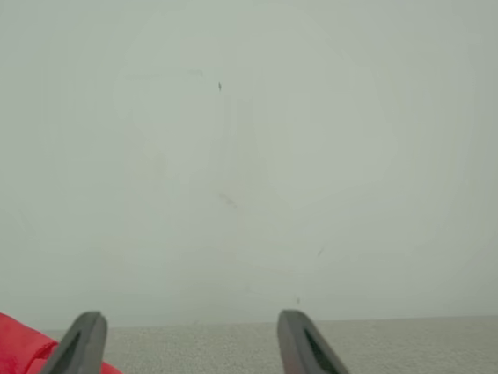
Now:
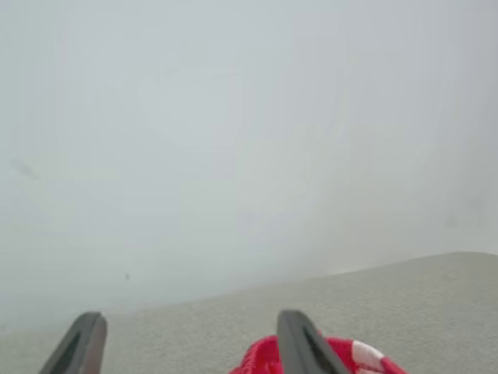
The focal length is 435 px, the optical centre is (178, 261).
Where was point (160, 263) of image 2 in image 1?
[329, 288]
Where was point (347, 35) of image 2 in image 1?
out of view
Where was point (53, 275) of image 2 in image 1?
[234, 285]
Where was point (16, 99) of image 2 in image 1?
[227, 138]
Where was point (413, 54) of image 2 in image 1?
out of view
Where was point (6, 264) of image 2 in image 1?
[199, 271]
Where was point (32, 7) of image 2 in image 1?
[250, 67]
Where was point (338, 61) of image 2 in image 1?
out of view
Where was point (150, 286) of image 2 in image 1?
[318, 308]
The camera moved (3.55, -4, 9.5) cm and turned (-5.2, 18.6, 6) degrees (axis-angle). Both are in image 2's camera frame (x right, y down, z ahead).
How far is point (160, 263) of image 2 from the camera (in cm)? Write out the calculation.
In image 1: (329, 288)
Lens distortion: small
With the camera's turn undone = (329, 288) rotated by (5.2, -18.6, -6) degrees = (182, 240)
Parallax in y = 240 - 263 = -23 px
Pixels from centre = 240 - 261 = -21 px
Depth = (focal length · move down - pixels from centre · move ahead) / parallax = (435 · (-4) - (-21) · 9.5) / (-23) = (-1740 - (-199.5)) / (-23) = -1540.5 / (-23) = 67.0 cm
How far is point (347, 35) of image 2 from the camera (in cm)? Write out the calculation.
In image 1: out of view, so can't triangulate
Depth ≈ 62.3 cm
